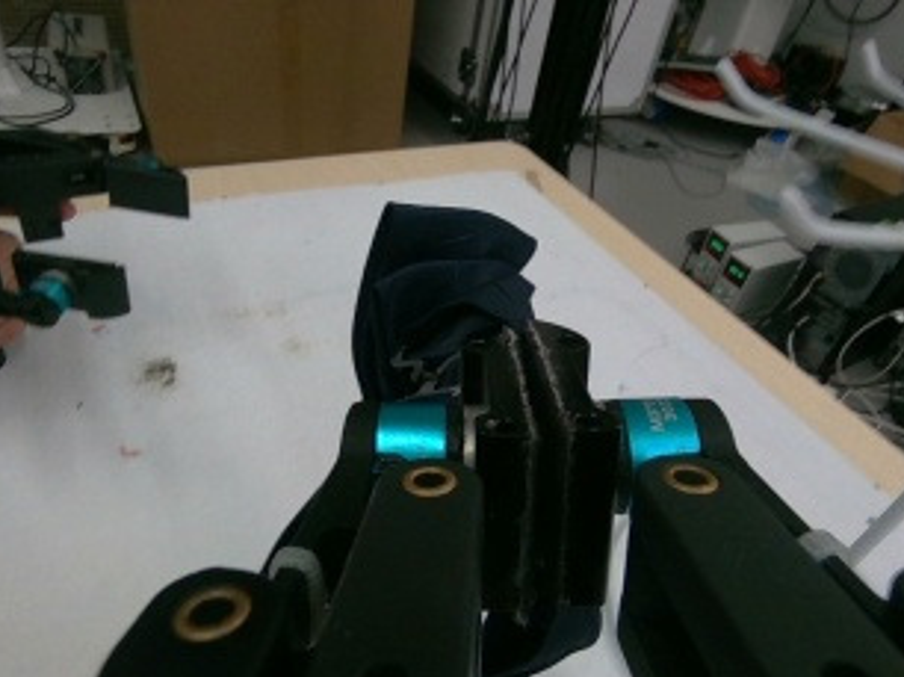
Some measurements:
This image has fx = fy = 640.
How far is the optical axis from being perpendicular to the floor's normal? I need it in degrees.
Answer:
~39°
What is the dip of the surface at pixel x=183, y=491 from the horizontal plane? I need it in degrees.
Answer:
~0°
